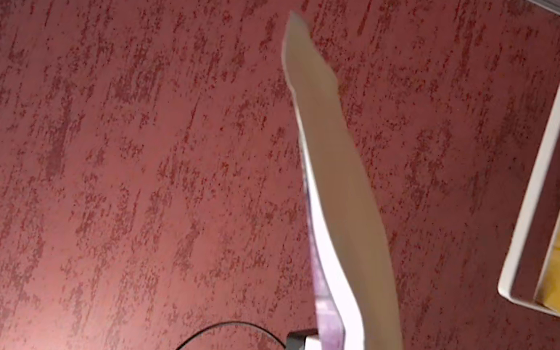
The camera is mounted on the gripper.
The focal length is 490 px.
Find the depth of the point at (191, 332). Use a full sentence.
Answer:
The depth of the point at (191, 332) is 72.1 cm.
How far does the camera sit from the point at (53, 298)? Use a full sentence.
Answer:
Looking through the camera, the point at (53, 298) is about 71.8 cm away.
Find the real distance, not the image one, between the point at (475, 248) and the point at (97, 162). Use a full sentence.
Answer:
The 3D distance between the point at (475, 248) and the point at (97, 162) comes to 56.5 cm.
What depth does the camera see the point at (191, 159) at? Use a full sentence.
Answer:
From the look of it, the point at (191, 159) is 72.5 cm from the camera.
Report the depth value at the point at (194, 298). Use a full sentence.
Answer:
In camera coordinates, the point at (194, 298) has a depth of 72.2 cm.
